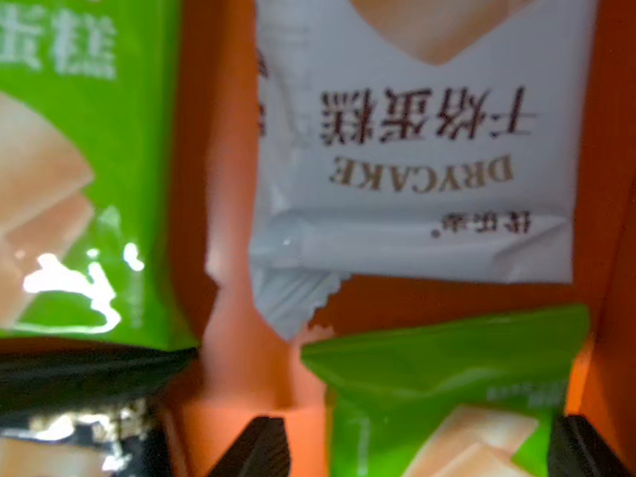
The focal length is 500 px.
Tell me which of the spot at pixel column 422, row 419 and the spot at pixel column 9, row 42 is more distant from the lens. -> the spot at pixel column 422, row 419
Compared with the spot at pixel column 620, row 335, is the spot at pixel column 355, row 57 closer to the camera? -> yes
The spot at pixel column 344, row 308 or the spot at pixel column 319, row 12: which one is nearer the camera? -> the spot at pixel column 319, row 12
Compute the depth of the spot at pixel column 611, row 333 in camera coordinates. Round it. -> 0.10 m
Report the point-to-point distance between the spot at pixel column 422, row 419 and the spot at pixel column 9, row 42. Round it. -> 0.08 m
